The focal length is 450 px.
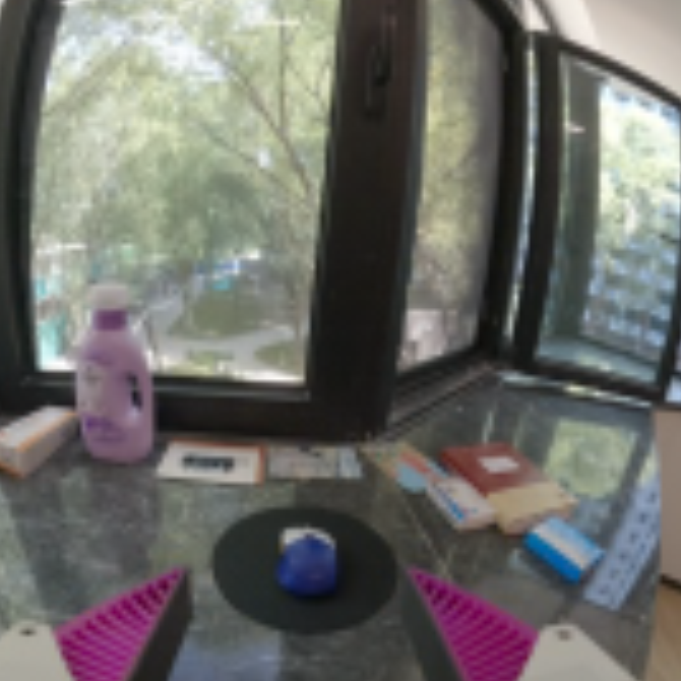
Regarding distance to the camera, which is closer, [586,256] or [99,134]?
[99,134]

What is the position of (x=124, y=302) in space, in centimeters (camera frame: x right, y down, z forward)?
(-30.2, -6.3, 57.8)

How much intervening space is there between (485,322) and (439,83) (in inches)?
28.99

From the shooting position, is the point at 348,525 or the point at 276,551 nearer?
the point at 276,551

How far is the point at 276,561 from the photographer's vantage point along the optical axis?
18.18 inches

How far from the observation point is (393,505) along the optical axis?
1.993ft

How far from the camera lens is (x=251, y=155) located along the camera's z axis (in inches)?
26.03

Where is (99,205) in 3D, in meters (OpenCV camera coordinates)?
(-0.395, -0.244, 0.649)

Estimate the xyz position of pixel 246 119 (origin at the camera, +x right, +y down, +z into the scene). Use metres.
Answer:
(-0.139, -0.362, 0.642)

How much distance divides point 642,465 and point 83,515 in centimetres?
110.7

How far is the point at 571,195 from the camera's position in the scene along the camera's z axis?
1186mm

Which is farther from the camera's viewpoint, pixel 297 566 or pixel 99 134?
pixel 99 134

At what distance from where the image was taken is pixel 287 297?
738 millimetres

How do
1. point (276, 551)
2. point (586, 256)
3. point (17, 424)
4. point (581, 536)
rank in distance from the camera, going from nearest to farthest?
point (276, 551) → point (581, 536) → point (17, 424) → point (586, 256)

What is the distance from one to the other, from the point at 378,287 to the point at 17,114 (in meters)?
0.69

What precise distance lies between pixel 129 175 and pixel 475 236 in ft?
2.83

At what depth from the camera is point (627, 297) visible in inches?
49.50

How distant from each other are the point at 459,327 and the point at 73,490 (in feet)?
3.31

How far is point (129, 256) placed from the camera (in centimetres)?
68.3

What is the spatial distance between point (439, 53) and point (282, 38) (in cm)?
41.3

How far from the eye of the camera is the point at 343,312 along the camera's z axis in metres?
0.70

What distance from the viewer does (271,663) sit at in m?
0.32

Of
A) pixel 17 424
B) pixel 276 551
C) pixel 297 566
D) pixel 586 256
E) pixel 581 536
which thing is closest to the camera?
pixel 297 566
